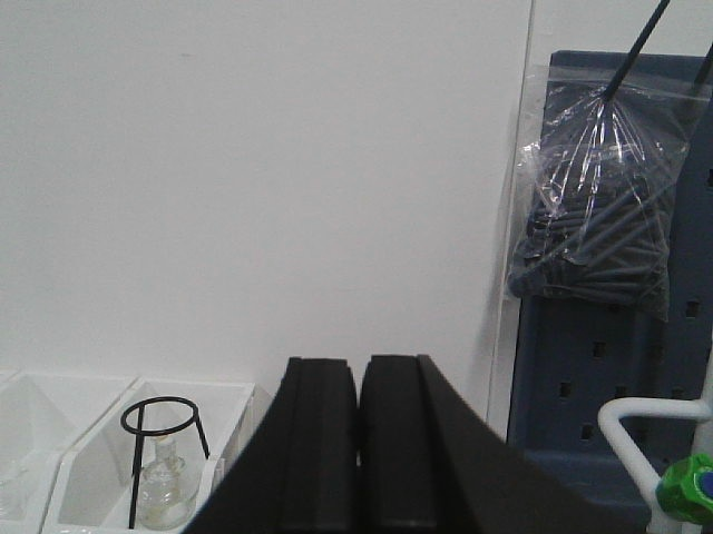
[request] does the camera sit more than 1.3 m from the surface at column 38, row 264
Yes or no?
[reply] no
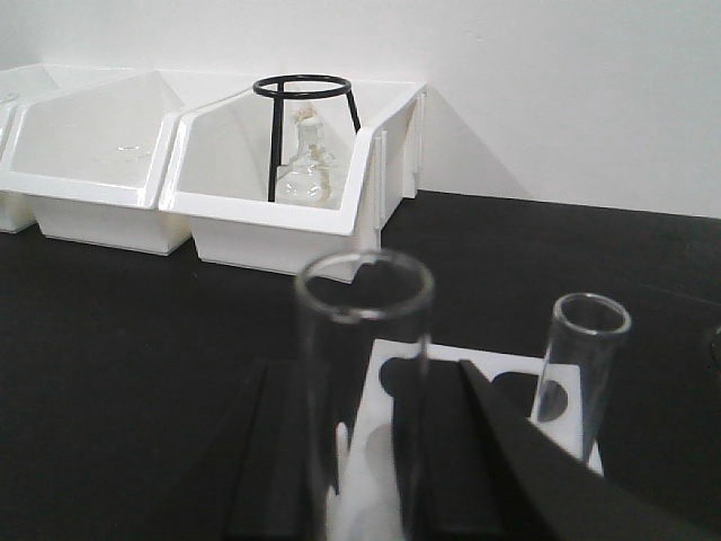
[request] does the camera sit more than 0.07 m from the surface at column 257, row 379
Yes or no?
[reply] yes
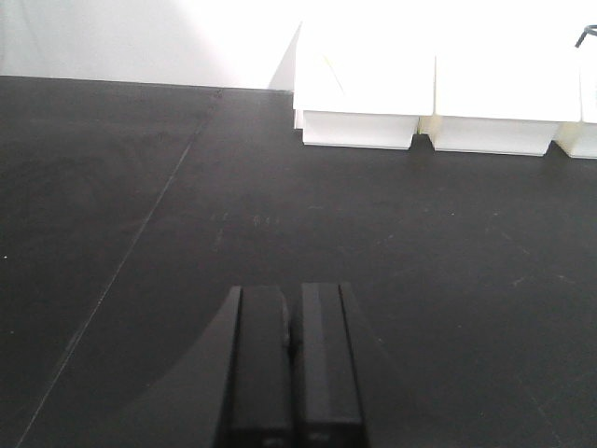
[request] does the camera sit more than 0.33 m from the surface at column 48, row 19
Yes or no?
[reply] yes
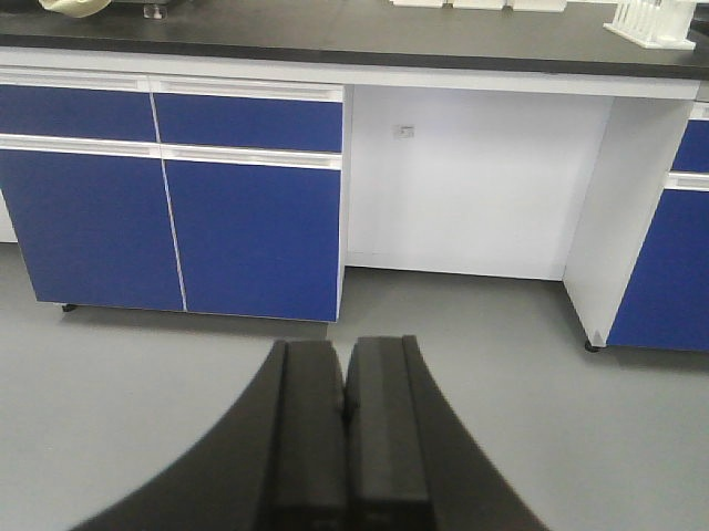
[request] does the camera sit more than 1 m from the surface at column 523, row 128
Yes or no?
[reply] yes
